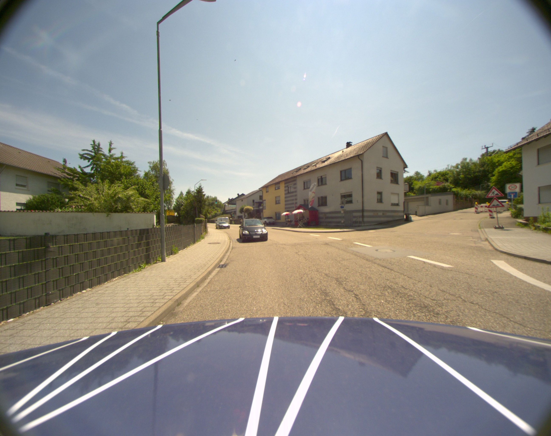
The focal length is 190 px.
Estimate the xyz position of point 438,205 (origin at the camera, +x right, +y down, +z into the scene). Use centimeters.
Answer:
(2551, -237, 3048)

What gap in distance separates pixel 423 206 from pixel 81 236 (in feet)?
123

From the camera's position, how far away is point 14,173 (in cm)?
1899

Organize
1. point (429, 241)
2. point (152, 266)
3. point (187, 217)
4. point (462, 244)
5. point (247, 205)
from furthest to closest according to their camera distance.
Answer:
point (247, 205) → point (187, 217) → point (429, 241) → point (462, 244) → point (152, 266)

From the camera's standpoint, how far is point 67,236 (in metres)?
13.4

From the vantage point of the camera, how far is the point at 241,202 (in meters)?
62.0

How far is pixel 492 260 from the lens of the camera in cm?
636

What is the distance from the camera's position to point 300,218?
26747 mm

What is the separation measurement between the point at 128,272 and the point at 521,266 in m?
11.3

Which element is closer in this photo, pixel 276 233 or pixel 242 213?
pixel 276 233

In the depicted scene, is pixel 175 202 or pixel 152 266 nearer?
pixel 152 266

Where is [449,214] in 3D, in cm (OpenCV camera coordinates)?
(2562, -90, 2873)

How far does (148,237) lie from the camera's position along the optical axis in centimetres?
640

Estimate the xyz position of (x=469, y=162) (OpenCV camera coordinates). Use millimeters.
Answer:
(54612, -16310, 54762)

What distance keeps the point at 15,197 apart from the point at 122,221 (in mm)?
15483

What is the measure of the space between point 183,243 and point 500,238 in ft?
56.2

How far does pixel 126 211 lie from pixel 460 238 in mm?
23218

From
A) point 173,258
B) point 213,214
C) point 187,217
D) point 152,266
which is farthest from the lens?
point 213,214

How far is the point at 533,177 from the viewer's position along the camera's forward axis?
46.3 feet

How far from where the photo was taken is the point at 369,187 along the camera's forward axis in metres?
21.0

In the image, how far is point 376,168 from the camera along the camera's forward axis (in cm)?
2172

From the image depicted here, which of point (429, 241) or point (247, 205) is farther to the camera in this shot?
point (247, 205)

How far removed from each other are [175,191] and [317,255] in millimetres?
30165
